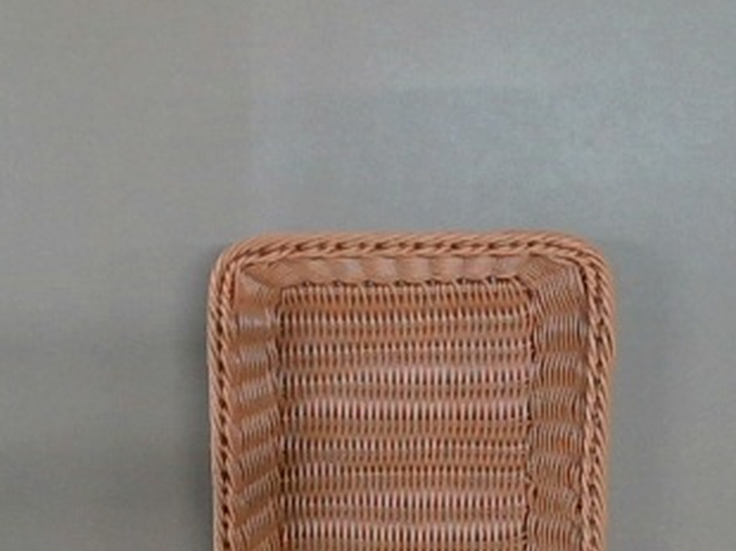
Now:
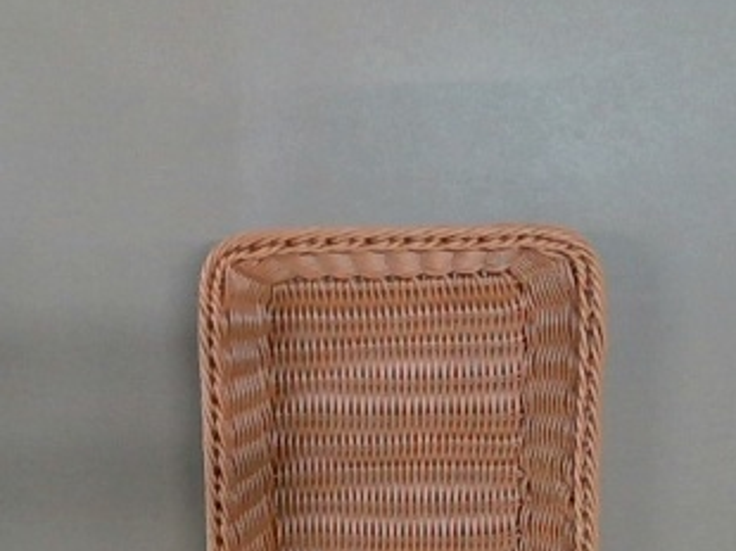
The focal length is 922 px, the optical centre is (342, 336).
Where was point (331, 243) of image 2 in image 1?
[341, 248]
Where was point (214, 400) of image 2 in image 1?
[223, 404]
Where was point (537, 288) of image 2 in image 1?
[546, 294]
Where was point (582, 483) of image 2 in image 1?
[590, 490]
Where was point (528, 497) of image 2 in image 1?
[535, 504]
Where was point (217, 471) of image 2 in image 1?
[224, 475]
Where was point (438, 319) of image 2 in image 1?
[446, 325]
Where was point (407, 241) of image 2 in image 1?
[417, 246]
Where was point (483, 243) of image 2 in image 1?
[492, 249]
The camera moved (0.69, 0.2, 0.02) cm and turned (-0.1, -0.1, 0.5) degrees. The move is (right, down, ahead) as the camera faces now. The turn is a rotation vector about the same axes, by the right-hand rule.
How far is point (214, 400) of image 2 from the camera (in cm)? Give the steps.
In image 1: (223, 404)
Lens distortion: small
Corrected for the turn = (223, 404) rotated by (0.1, 0.1, -0.5) degrees = (225, 403)
Shift in x = 225 - 214 = 11 px
Pixels from centre = 225 - 342 = -117 px
Depth = (focal length * move right - pixels from centre * move ahead) / shift = (922 * 0.69 - (-117) * 0.02) / 11 = (636.18 - (-2.34)) / 11 = 638.52 / 11 = 58.0 cm
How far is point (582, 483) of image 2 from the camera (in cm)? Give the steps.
In image 1: (590, 490)
Lens distortion: small
Corrected for the turn = (590, 490) rotated by (0.1, 0.1, -0.5) degrees = (593, 486)
Shift in x = 593 - 582 = 11 px
Pixels from centre = 593 - 342 = 251 px
Depth = (focal length * move right - pixels from centre * move ahead) / shift = (922 * 0.69 - 251 * 0.02) / 11 = (636.18 - 5.02) / 11 = 631.16 / 11 = 57.4 cm
